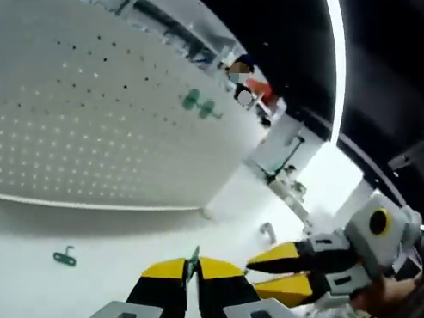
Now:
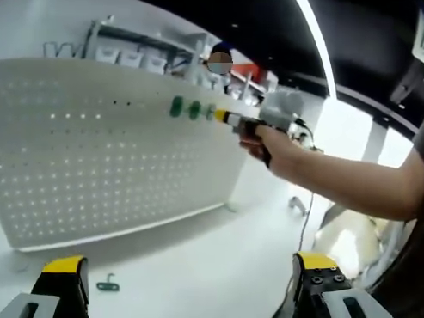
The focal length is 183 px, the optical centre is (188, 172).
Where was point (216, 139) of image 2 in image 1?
[214, 144]
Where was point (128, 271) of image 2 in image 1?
[88, 248]
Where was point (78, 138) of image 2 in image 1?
[82, 96]
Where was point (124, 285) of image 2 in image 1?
[81, 262]
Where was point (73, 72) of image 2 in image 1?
[103, 27]
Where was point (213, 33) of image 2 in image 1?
[242, 43]
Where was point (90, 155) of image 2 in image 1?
[88, 117]
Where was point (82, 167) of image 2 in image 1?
[75, 127]
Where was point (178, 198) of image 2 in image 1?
[158, 190]
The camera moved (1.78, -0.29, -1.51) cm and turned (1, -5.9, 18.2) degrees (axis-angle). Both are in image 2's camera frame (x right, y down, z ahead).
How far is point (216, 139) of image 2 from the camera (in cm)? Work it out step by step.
In image 1: (214, 144)
Lens distortion: small
Without the rotation = (214, 144) rotated by (-1, 5.9, -18.2) degrees = (223, 137)
Parallax in x = 223 − 216 = 7 px, too small to triangulate
Depth by eye ≈ 47.9 cm
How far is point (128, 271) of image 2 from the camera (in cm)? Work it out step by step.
In image 1: (88, 248)
Lens distortion: too large to triangulate
Depth by eye ≈ 32.7 cm
